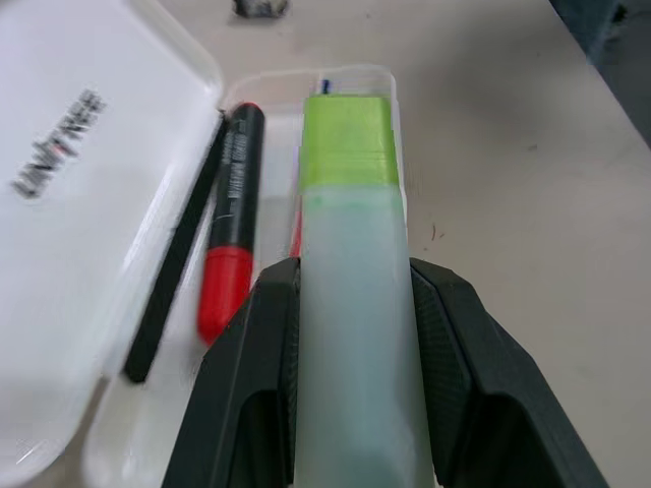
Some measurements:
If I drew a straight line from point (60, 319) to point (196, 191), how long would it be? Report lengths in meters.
0.068
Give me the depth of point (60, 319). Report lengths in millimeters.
114
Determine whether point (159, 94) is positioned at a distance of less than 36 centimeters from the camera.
Yes
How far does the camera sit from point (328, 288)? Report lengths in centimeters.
8.4
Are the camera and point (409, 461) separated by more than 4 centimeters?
Yes
